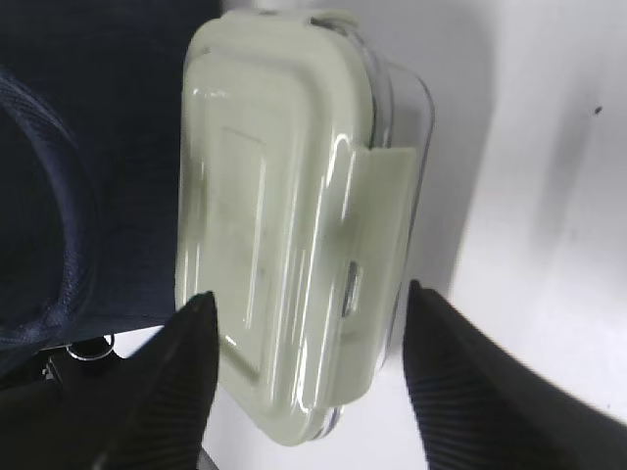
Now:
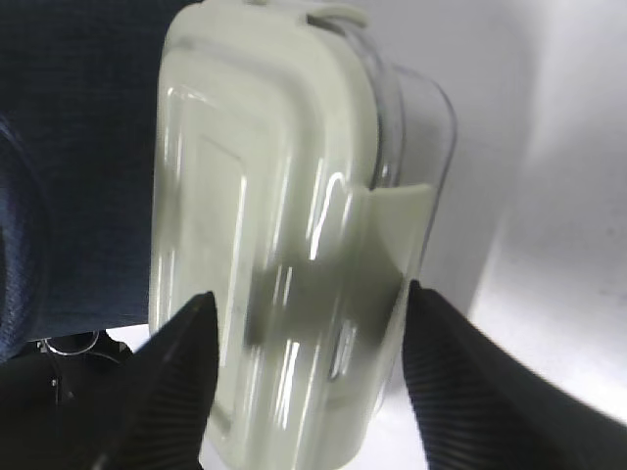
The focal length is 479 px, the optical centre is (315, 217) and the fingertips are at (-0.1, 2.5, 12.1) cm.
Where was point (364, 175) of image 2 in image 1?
[364, 138]
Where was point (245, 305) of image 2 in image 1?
[269, 265]
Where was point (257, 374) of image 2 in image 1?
[281, 320]
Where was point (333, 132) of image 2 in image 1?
[337, 107]
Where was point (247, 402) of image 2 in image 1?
[274, 347]
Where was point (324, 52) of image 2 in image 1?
[328, 44]
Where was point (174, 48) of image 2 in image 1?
[197, 57]
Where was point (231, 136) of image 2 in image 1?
[251, 123]
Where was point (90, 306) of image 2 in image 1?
[113, 308]
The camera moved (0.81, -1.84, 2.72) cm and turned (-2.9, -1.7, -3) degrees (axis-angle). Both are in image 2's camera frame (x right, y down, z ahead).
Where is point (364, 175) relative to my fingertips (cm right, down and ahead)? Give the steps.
In image 1: (364, 138)
Lens distortion: small
Without the rotation = (364, 138) rotated by (2.9, 1.7, 3) degrees = (384, 116)
Shift in y = 116 - 175 = -59 px
Pixels from centre = 116 - 217 = -101 px
Depth = (focal length * move down - pixels from centre * move ahead) / shift = (479 * (-1.84) - (-101) * 2.72) / (-59) = (-881.36 - (-274.72)) / (-59) = -606.64 / (-59) = 10.3 cm
Right of the camera = (x - centre x) * depth / focal length = (364 - 315) * 10.3 / 479 = 1.1 cm
Down from the camera = (y - centre y) * depth / focal length = (175 - 217) * 10.3 / 479 = -0.9 cm
Offset = (right, down, depth) - fingertips = (1.1, -0.9, 10.3) - (-0.1, 2.5, 12.1) = (1.2, -3.4, -1.8) cm
Is that point where the fingertips would close? no
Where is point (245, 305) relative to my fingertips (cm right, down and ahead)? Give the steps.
In image 1: (269, 265)
Lens distortion: small
Without the rotation = (269, 265) rotated by (2.9, 1.7, 3) degrees = (282, 238)
Shift in y = 238 - 305 = -67 px
Pixels from centre = 238 - 217 = 21 px
Depth = (focal length * move down - pixels from centre * move ahead) / shift = (479 * (-1.84) - 21 * 2.72) / (-67) = (-881.36 - 57.12) / (-67) = -938.48 / (-67) = 14.0 cm
Right of the camera = (x - centre x) * depth / focal length = (245 - 315) * 14.0 / 479 = -2.0 cm
Down from the camera = (y - centre y) * depth / focal length = (305 - 217) * 14.0 / 479 = 2.6 cm
Offset = (right, down, depth) - fingertips = (-2.0, 2.6, 14.0) - (-0.1, 2.5, 12.1) = (-1.9, 0.1, 1.9) cm
Is that point where the fingertips would close? no
